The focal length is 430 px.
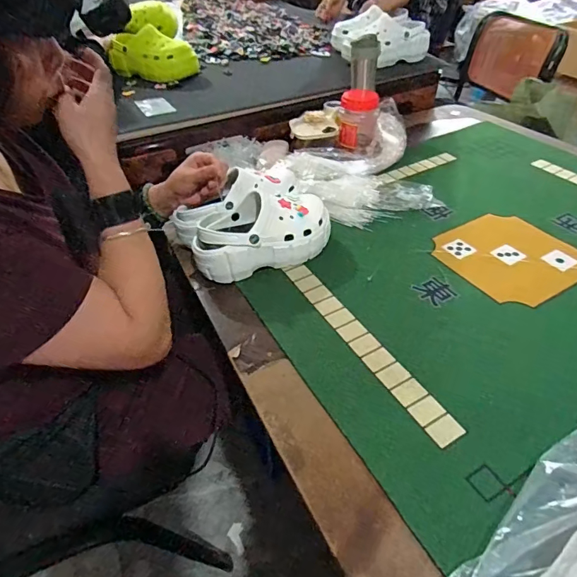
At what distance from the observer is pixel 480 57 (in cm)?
229.8

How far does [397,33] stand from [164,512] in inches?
52.45

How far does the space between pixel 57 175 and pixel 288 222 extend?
1.158 ft

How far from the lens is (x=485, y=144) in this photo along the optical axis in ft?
3.267

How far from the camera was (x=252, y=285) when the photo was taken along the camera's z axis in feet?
2.288

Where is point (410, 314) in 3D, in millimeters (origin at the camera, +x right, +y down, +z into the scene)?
(182, 39, 630)

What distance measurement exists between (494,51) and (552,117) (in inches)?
57.27

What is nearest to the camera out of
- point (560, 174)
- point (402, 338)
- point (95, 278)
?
point (95, 278)

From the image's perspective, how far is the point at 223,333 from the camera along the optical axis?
0.623 m

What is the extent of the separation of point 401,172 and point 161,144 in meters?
0.530

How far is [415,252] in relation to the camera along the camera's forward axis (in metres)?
0.731

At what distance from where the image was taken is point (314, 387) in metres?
0.551

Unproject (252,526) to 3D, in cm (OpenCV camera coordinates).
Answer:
(-8.4, 56.2, 101.4)

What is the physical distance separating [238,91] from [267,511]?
3.388ft

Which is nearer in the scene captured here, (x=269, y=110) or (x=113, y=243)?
(x=113, y=243)

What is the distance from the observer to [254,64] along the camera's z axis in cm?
118.3

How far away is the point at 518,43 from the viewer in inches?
84.34

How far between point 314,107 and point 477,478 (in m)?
0.877

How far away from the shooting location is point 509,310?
0.623 metres

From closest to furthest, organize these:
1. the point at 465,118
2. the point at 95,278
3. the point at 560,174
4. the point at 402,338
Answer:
the point at 95,278 < the point at 402,338 < the point at 560,174 < the point at 465,118

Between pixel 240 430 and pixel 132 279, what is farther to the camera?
pixel 240 430

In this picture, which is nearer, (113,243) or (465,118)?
(113,243)

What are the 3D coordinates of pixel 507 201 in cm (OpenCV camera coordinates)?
(43.0, -17.0, 82.4)
